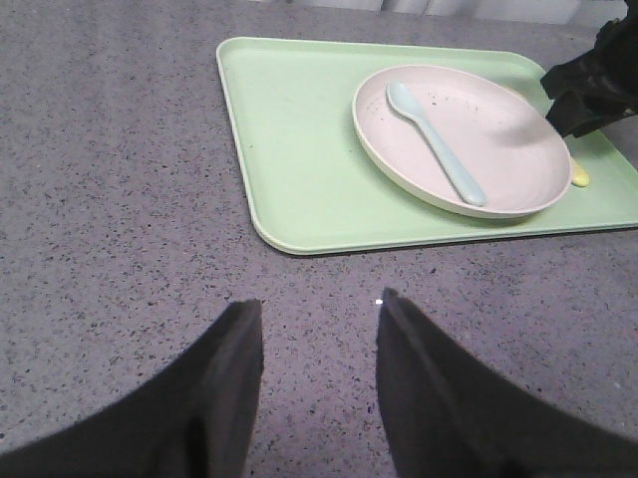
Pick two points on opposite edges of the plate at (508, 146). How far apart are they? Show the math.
True size ≈ 19.4 cm
Opposite edges: (355, 97), (567, 188)
Apparent size = sqrt((567 - 355)^2 + (188 - 97)^2) = 231 px
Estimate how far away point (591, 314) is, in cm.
35.9
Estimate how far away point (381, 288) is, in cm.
33.5
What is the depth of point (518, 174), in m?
0.44
